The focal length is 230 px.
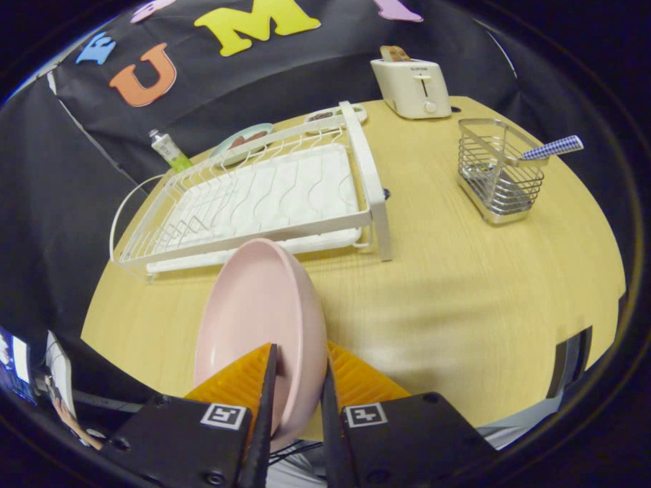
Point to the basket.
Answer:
[496,172]

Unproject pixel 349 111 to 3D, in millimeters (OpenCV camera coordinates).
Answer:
(34, -178, 229)

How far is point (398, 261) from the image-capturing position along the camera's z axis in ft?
0.753

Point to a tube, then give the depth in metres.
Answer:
[169,149], 0.472 metres

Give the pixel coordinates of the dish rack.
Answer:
(263, 199)

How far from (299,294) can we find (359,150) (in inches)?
5.75

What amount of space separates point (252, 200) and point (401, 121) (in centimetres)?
40.6

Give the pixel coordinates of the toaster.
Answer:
(413, 87)

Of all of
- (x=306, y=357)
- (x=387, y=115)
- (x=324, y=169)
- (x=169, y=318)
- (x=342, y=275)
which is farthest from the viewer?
(x=387, y=115)

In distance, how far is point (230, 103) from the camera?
60.1 cm

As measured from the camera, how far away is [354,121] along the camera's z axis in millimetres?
212

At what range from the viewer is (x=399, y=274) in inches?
8.63

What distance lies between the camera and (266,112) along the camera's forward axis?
0.651m

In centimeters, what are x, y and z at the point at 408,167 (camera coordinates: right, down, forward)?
(13.1, -13.7, 32.7)

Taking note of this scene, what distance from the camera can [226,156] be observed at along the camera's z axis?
0.371m

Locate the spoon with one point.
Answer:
(553, 149)

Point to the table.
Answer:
[465, 306]

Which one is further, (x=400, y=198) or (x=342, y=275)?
(x=400, y=198)

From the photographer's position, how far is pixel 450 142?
350 millimetres

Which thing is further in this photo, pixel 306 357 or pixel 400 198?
pixel 400 198

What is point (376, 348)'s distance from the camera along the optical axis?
177mm

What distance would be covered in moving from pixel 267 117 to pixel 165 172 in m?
0.546

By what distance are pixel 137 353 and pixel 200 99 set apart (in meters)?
0.870
